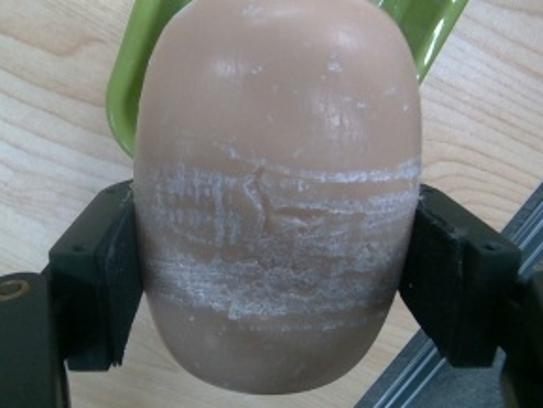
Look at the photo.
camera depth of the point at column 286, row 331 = 8 cm.
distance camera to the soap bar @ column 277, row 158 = 7 cm.
